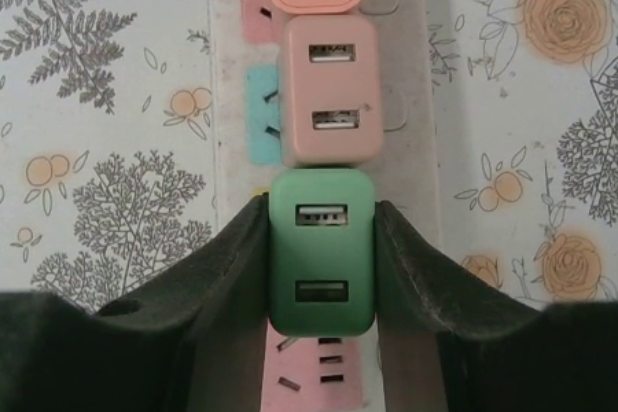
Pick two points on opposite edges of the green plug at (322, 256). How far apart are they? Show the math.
True span ~ 3.9 cm
Opposite edges: (321, 169), (323, 337)
Span in the image = sqrt((323 - 321)**2 + (337 - 169)**2) = 168 px
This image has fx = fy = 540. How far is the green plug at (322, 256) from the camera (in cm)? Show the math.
Distance = focal length * true span / span in the image = 540 * 3.9 / 168 = 12.5 cm
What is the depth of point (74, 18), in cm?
21.1
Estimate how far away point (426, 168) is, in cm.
19.0
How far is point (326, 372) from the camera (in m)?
0.180
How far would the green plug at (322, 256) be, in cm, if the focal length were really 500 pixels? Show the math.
Distance = focal length * true span / span in the image = 500 * 3.9 / 168 = 11.6 cm
